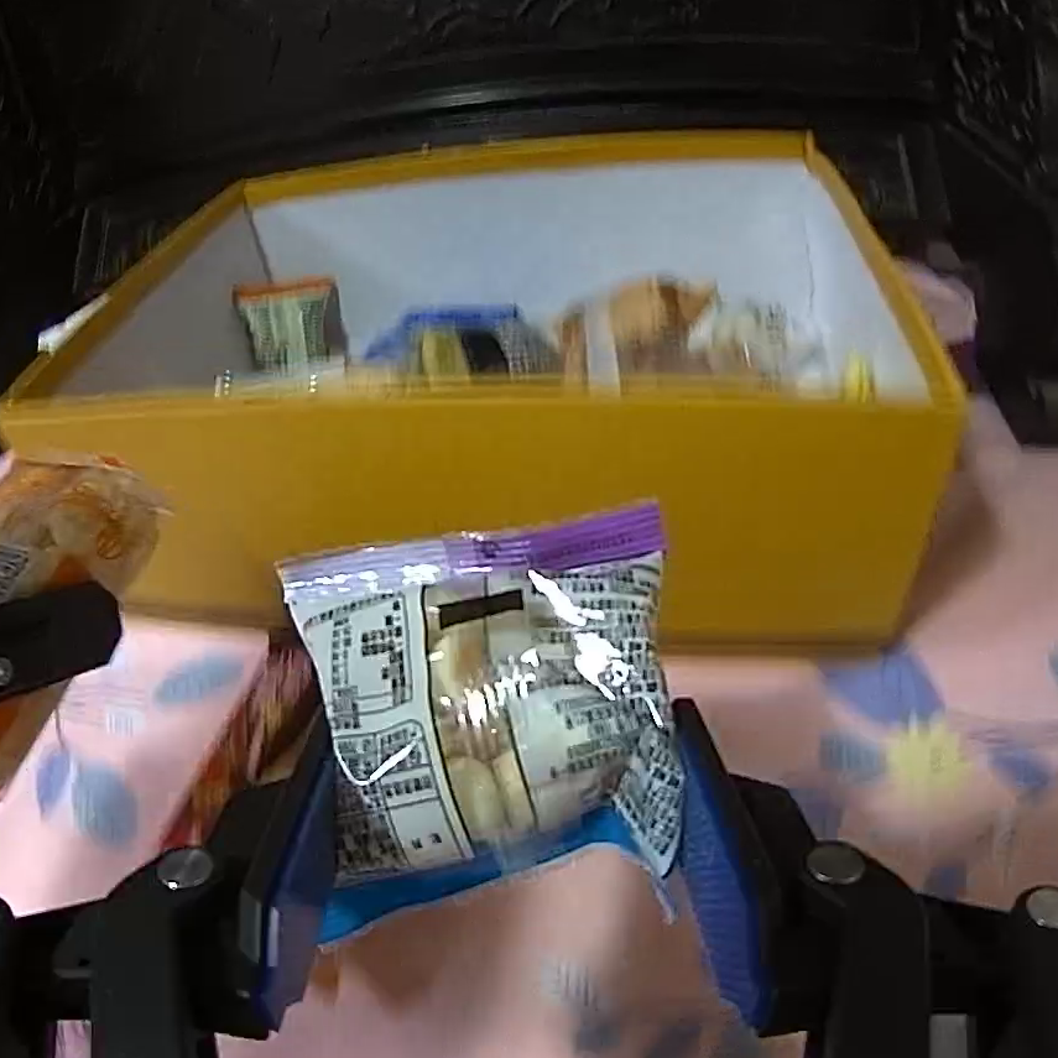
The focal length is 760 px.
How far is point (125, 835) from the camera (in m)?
0.23
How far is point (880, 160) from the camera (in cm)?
38.6
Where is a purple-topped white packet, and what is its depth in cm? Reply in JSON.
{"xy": [496, 704], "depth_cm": 11.6}
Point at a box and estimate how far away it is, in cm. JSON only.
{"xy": [799, 504], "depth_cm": 19.8}
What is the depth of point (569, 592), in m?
0.12
